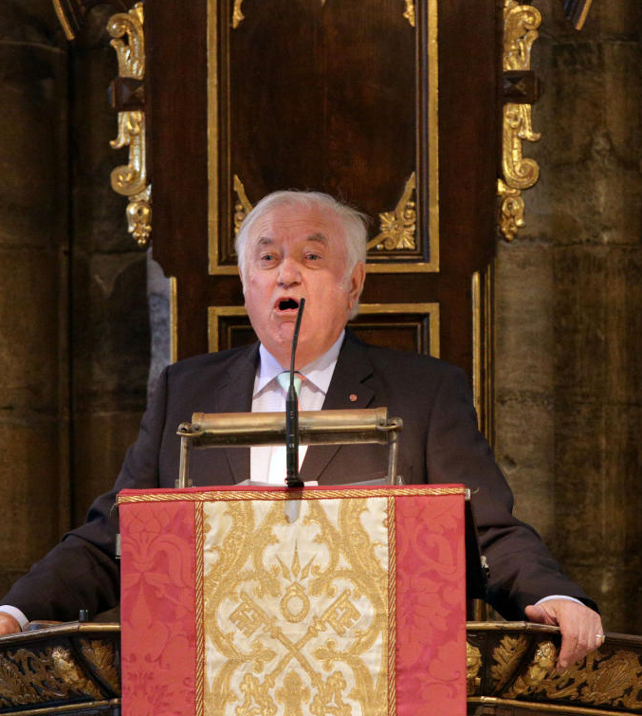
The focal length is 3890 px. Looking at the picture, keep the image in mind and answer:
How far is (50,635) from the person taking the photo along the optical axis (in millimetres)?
7196

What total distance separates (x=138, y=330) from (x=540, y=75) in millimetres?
1465

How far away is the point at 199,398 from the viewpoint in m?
9.17

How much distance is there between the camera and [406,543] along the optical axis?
22.6 feet

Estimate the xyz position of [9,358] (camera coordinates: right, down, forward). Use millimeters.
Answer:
(-920, 0, 11484)

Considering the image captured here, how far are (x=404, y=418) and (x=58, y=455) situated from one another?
3.04 metres

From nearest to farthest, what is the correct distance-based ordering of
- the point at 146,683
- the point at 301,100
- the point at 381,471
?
the point at 146,683
the point at 381,471
the point at 301,100

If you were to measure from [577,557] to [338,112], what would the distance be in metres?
2.08

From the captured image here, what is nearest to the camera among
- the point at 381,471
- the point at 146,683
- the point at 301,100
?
the point at 146,683

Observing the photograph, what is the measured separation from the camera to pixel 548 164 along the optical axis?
38.9ft

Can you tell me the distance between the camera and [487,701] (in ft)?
23.6

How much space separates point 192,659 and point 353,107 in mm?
3632

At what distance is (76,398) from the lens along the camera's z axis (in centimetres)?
1201

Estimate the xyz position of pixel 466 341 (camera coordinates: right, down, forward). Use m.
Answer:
(0.38, -0.04, 10.16)

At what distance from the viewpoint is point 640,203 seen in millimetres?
11909

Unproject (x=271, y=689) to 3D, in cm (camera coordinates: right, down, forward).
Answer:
(-9, 58, 681)

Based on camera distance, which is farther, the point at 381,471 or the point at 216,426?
the point at 381,471

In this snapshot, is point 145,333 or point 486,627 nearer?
point 486,627

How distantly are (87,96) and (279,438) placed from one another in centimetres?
520

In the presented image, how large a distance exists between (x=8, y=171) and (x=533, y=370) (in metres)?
1.69

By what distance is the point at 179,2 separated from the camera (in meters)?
10.3

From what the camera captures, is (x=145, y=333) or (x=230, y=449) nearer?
(x=230, y=449)

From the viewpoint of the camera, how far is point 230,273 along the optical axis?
10220 millimetres
